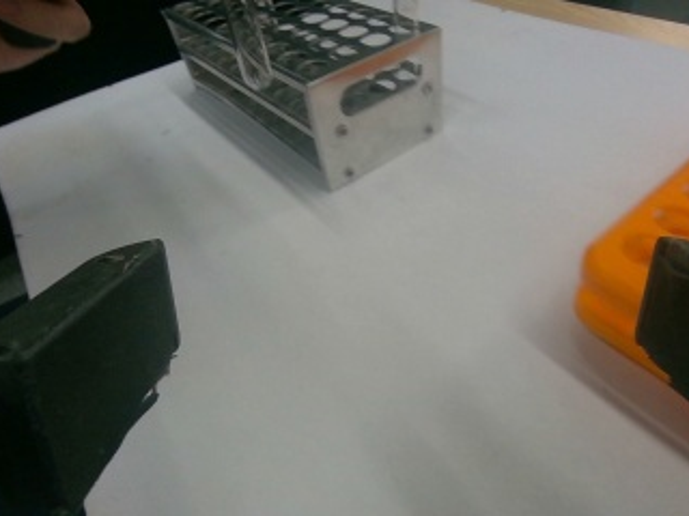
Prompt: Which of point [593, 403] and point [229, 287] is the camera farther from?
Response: point [229, 287]

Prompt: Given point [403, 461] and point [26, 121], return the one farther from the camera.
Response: point [26, 121]

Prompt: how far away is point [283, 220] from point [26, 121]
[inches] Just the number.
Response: 13.4

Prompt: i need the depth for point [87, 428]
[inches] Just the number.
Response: 2.6

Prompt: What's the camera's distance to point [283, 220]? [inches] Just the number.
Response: 11.7

